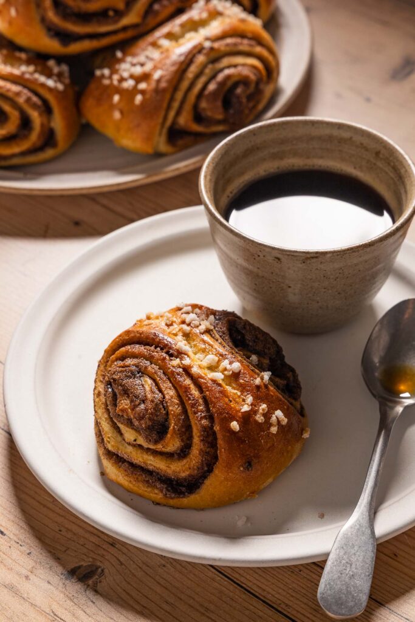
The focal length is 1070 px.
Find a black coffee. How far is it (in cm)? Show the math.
Pixel: (309, 211)
Edge pixels: (227, 208), (391, 213)
Span in the image = √((391 − 227)² + (213 − 208)²) = 164 px
True span ≈ 7.4 cm
Distance = focal length × true span ÷ span in the image = 1070 × 7.4 ÷ 164 = 48.3 cm
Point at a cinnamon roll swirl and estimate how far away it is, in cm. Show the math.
Pixel: (197, 409)
Edge pixels: (94, 395), (307, 423)
Span in the image = √((307 − 94)² + (423 − 395)²) = 215 px
True span ≈ 8.5 cm
Distance = focal length × true span ÷ span in the image = 1070 × 8.5 ÷ 215 = 42.3 cm
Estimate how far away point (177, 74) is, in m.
0.59
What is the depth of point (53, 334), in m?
0.49
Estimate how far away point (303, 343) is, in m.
0.49
